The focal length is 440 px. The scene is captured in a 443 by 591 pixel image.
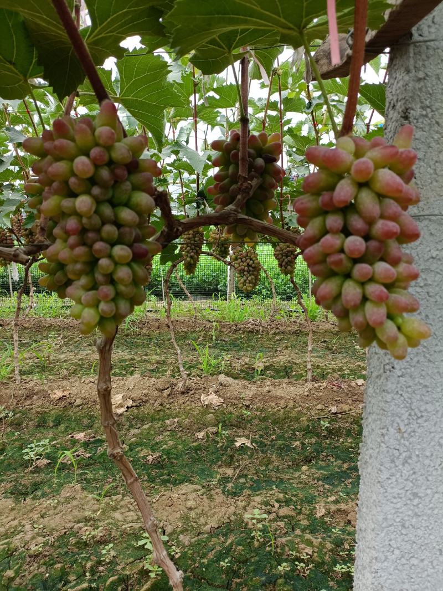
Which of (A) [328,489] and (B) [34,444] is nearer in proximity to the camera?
(A) [328,489]

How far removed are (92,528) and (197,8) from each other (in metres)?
1.79

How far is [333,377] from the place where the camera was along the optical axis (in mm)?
3426

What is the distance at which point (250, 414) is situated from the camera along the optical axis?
2.72 m

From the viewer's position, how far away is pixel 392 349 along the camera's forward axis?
0.39 metres

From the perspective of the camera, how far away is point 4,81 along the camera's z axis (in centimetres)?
81

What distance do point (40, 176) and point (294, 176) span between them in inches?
130

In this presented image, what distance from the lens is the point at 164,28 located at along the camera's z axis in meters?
0.75

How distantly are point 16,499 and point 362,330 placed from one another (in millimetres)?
2063

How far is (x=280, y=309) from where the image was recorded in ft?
18.6

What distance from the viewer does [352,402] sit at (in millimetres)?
2908

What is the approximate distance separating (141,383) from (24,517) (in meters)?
1.42

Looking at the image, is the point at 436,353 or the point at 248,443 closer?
the point at 436,353

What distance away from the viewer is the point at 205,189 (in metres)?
2.35

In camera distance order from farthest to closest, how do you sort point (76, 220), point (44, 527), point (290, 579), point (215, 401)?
1. point (215, 401)
2. point (44, 527)
3. point (290, 579)
4. point (76, 220)

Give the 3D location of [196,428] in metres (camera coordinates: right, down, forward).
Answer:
(-0.15, 0.79, 2.59)

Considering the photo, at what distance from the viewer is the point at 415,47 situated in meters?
0.78

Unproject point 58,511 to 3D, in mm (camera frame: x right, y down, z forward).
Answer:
(-689, 915, 1845)

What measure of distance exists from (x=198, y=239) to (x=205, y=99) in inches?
37.7

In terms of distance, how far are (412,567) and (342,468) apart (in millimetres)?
1320

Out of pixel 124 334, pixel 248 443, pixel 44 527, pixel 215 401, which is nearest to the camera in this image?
pixel 44 527

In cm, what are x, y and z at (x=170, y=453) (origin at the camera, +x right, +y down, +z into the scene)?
(-27, 84, 232)

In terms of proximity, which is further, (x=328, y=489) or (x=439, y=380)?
(x=328, y=489)
